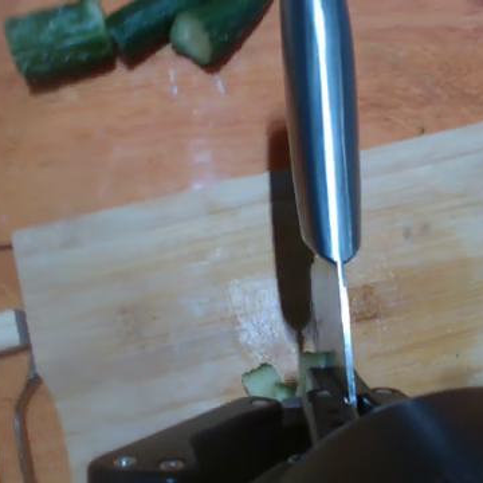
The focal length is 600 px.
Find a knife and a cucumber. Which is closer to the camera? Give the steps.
Knife: pixel (329, 163), depth ≈ 17.6 cm
Cucumber: pixel (61, 44), depth ≈ 33.6 cm
Compare the depths: 17.6 < 33.6
Answer: knife
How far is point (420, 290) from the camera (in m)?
0.323
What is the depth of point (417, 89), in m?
0.358
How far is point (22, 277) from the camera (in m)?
0.331
